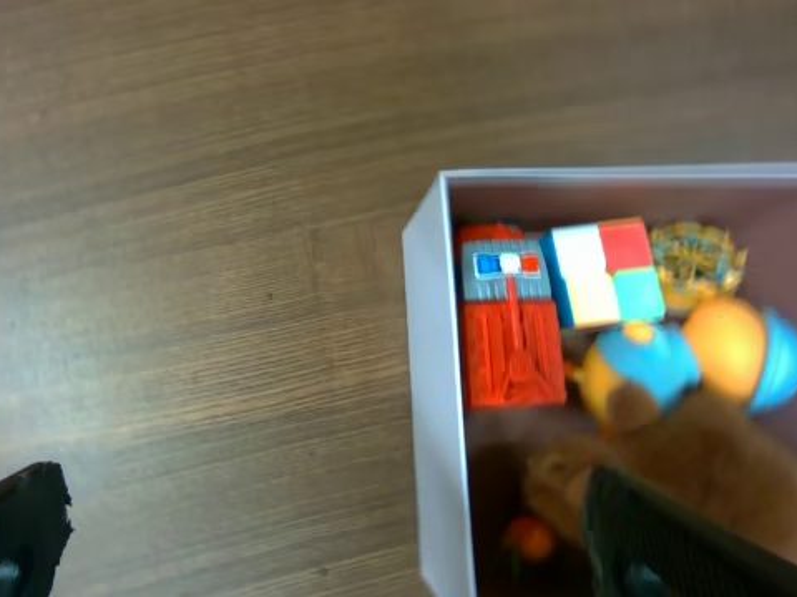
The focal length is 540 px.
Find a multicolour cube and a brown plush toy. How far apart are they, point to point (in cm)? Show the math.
Multicolour cube: pixel (596, 254), depth ≈ 26.7 cm
Brown plush toy: pixel (696, 450), depth ≈ 23.4 cm
Gap across the image ≈ 9.3 cm
Depth gap = 26.7 - 23.4 = 3.3 cm
Straight-line distance = sqrt(gap across the image^2 + depth gap^2) = sqrt(9.3^2 + 3.3^2) = 9.9 cm
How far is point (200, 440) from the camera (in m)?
0.294
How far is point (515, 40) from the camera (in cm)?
34.4
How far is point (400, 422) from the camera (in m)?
0.300
